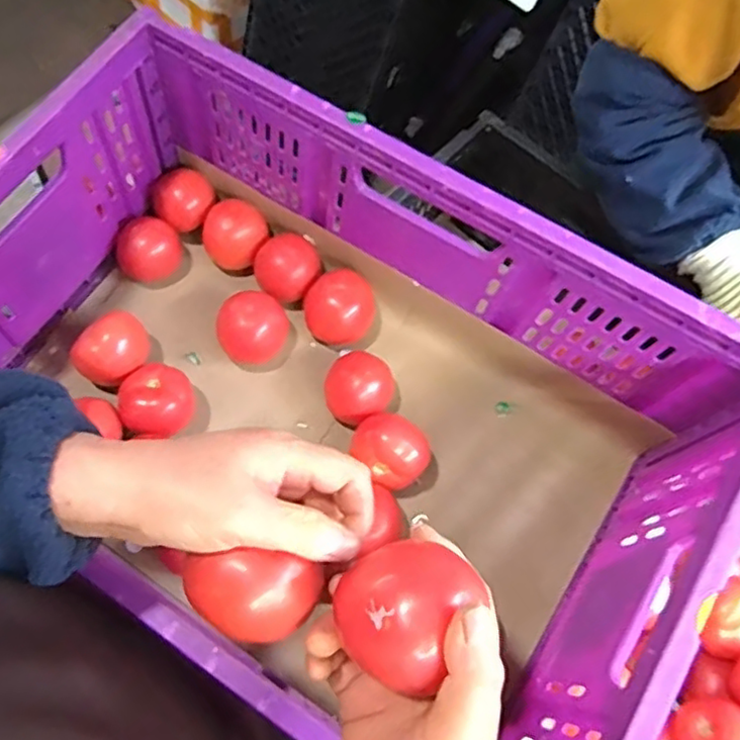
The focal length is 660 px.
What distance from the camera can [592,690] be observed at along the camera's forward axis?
1.504 feet

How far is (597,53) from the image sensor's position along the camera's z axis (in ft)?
2.265

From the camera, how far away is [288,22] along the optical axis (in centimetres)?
148.5

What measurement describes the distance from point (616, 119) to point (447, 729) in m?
0.602

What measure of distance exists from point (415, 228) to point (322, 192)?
9.8 centimetres

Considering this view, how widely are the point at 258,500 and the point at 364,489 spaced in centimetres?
5.8

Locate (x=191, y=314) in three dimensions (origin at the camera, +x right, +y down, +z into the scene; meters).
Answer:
(-0.190, -0.057, 0.684)

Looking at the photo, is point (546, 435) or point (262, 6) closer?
point (546, 435)

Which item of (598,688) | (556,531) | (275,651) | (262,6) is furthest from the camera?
(262,6)

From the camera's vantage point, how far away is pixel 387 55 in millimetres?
1428

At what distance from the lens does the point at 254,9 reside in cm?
150.2

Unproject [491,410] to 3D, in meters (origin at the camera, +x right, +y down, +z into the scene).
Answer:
(0.119, 0.043, 0.690)

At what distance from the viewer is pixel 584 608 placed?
562mm

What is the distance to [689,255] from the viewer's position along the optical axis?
686mm

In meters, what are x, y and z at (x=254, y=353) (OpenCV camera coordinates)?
(-0.118, -0.016, 0.653)

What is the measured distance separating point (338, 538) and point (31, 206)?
41.8 centimetres

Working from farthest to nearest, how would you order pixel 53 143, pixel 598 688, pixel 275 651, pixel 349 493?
pixel 275 651
pixel 53 143
pixel 598 688
pixel 349 493

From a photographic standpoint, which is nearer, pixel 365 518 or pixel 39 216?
pixel 365 518

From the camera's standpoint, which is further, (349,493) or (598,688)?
(598,688)

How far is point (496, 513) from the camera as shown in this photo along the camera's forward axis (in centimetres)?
64.8

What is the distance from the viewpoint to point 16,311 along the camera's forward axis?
57.4 cm

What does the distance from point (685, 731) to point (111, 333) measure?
0.614 meters

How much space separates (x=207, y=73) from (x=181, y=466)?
0.399 meters
